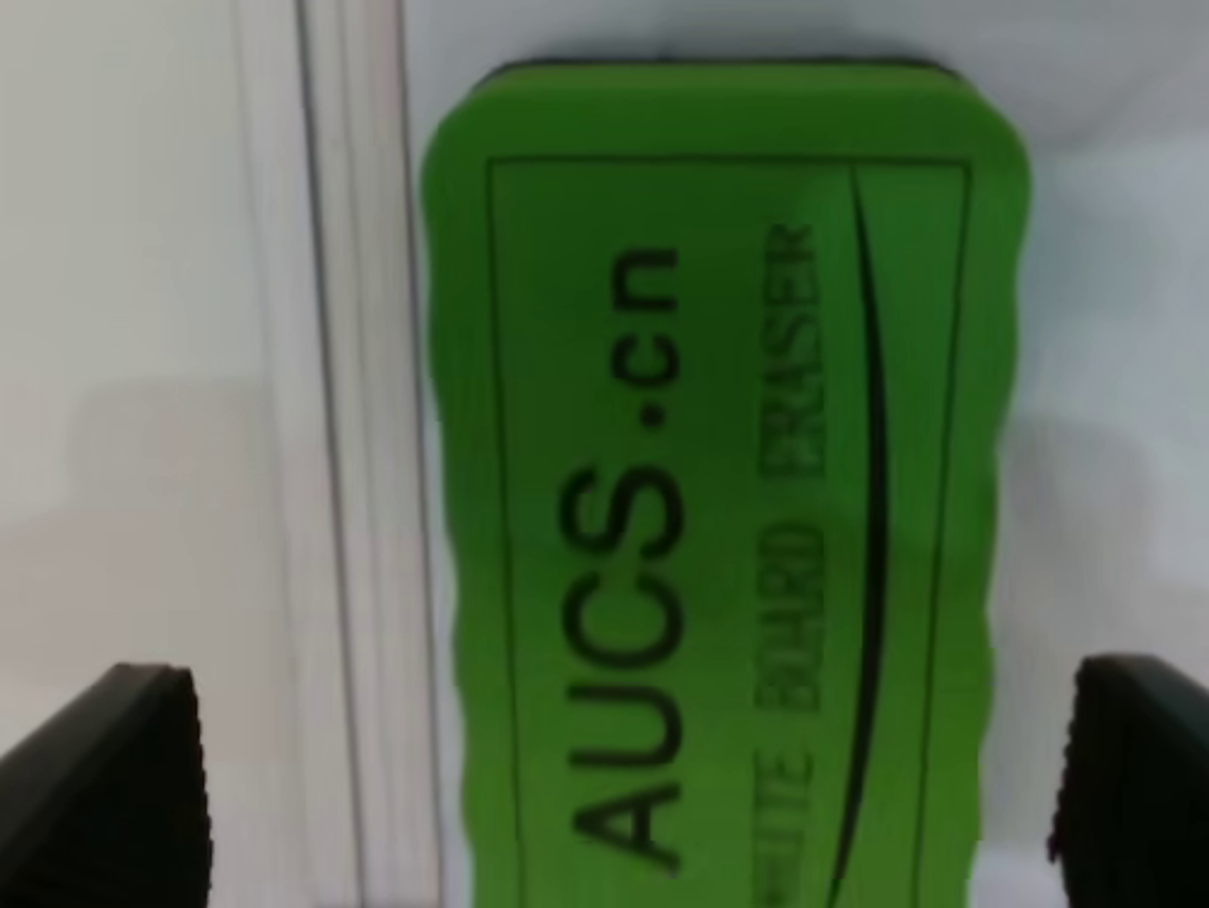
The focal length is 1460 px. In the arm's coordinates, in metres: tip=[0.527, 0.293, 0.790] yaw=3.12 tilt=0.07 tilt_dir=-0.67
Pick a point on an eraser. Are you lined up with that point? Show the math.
Eraser: pixel (728, 482)
Where the gripper would land: (654, 501)
Error right in the image ≈ 0.008 m
Error up in the image ≈ 0.002 m
Image right, in the arm's axes = (cos(yaw), sin(yaw)) = (cos(3.12), sin(3.12)) = (-1.000, 0.022)
Image up, in the arm's axes = (-sin(yaw), cos(yaw)) = (-0.022, -1.000)
Move = error right · image right + error up · image up = 0.008 · (-1.000, 0.022) + 0.002 · (-0.022, -1.000) = (-0.008, -0.002) m
New position = tip + move = (0.527, 0.293) + (-0.008, -0.002) = (0.519, 0.291) m
Distance to move = √((-0.008)² + (-0.002)²) = 0.008 m
Lined up (within 0.02 m)? 0.008 < 0.02, so yes
